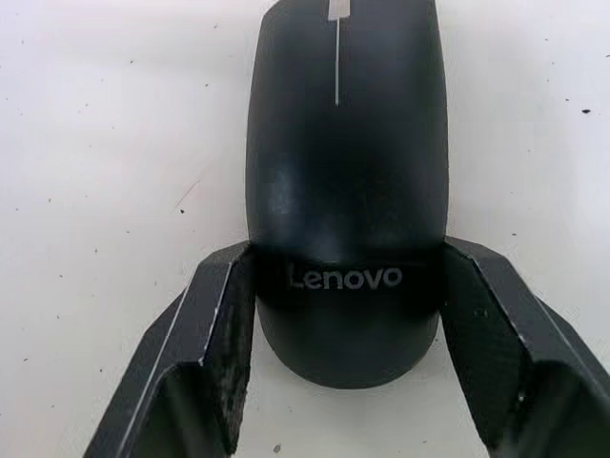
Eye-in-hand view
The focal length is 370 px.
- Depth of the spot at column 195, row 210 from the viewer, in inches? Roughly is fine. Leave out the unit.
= 5
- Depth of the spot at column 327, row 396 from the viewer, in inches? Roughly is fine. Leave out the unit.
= 4
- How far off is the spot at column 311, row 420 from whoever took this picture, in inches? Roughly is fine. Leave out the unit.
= 4
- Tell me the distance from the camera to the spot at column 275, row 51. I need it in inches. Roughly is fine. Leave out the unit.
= 4
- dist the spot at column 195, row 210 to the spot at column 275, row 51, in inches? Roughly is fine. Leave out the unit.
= 2
